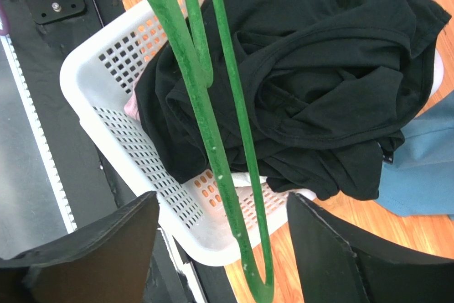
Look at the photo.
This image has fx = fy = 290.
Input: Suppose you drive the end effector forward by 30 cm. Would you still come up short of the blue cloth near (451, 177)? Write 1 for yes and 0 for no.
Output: 0
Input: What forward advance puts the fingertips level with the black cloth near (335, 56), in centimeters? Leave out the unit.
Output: 15.7
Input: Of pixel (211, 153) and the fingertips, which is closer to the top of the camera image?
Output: pixel (211, 153)
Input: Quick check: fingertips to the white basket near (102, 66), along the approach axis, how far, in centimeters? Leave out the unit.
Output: 20.4
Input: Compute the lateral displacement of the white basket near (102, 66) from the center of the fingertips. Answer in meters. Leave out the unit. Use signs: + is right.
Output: -0.133
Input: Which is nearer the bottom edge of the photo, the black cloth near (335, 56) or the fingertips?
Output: the fingertips
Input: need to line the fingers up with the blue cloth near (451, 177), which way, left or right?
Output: right
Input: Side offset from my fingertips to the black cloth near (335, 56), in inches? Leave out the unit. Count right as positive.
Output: 3.9
